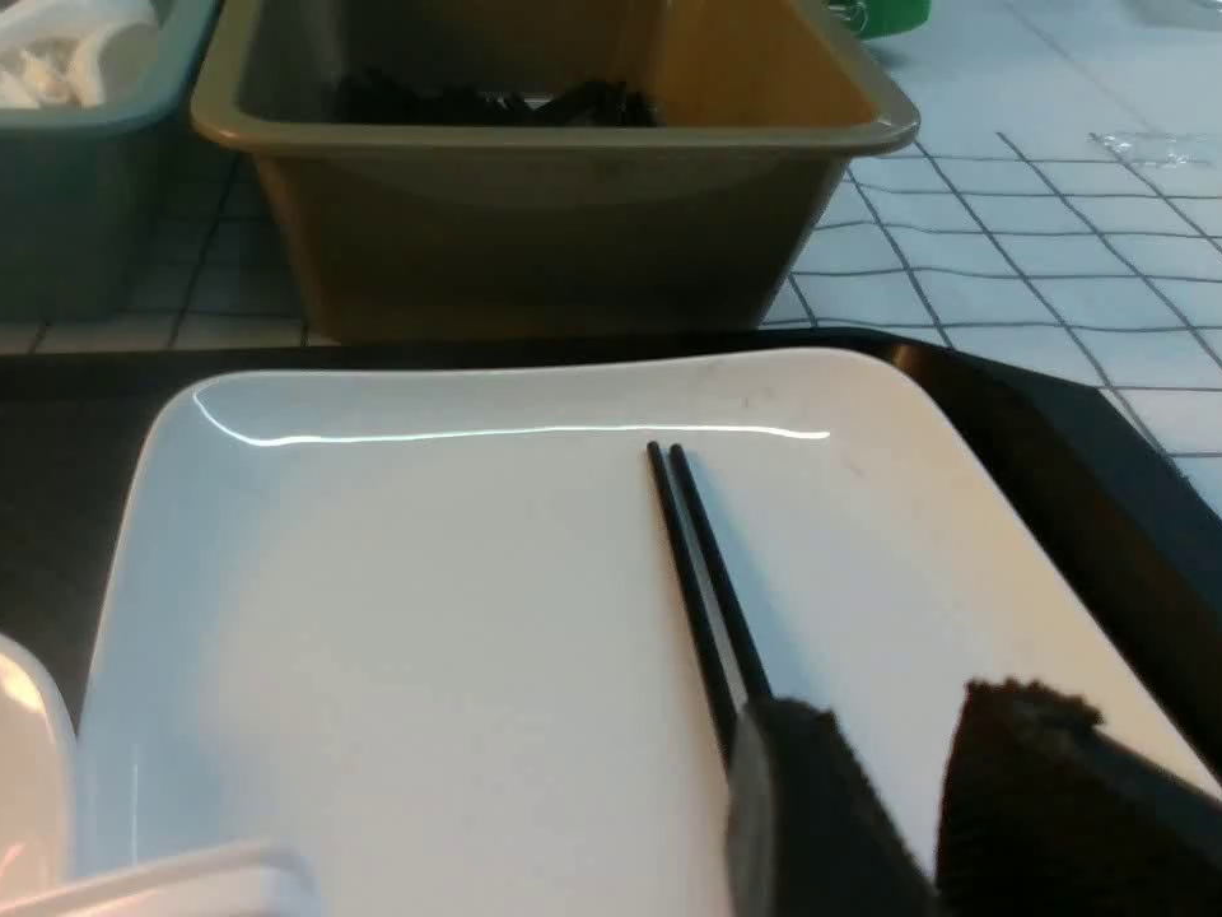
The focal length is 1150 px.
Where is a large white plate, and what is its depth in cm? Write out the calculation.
Position in the image: (395, 696)
Endpoints: (94, 661), (1091, 618)
Span in pixels = sqrt((1091 - 94)^2 + (661 - 618)^2) = 998 px
True span: about 25.9 cm
Depth = focal length * true span / span in pixels = 1150 * 25.9 / 998 = 29.8 cm
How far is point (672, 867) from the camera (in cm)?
25.8
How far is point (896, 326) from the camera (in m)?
0.46
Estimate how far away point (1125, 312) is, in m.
0.48
